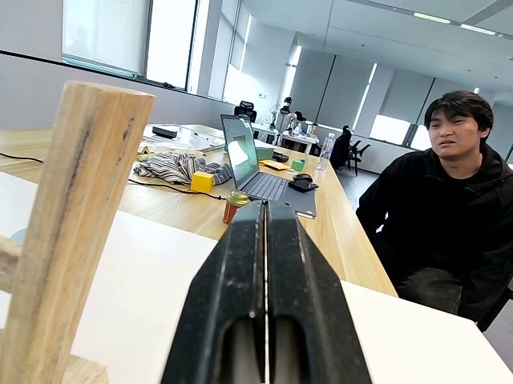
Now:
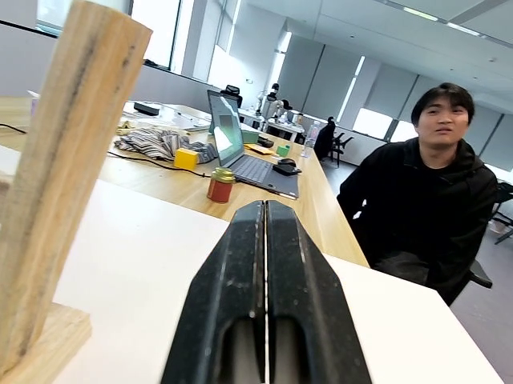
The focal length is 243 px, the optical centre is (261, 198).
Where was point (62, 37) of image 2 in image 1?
[58, 121]
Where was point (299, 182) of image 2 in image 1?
[316, 199]
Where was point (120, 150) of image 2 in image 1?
[140, 176]
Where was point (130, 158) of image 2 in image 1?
[149, 184]
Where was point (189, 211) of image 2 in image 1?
[205, 240]
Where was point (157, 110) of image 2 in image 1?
[175, 133]
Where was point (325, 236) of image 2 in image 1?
[346, 258]
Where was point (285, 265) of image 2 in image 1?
on the gripper
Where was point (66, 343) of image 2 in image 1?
out of view
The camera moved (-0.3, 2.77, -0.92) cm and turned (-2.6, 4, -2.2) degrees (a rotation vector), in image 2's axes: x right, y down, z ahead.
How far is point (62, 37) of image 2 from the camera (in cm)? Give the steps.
In image 1: (58, 121)
Lens distortion: small
With the camera's turn undone = (58, 121) rotated by (2.6, -4, 2.2) degrees = (27, 94)
Parallax in y = 94 - 37 = 57 px
Pixels from centre = 94 - 198 = -104 px
Depth = (focal length × move down - pixels from centre × move ahead) / parallax = (243 × 2.77 - (-104) × (-0.92)) / 57 = (673.11 - 95.68) / 57 = 577.43 / 57 = 10.1 cm
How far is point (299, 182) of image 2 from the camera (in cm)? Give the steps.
In image 1: (316, 199)
Lens distortion: small
With the camera's turn undone = (316, 199) rotated by (2.6, -4, 2.2) degrees = (299, 190)
Parallax in y = 190 - 182 = 8 px, too small to triangulate
Estimated depth ≈ 97.3 cm
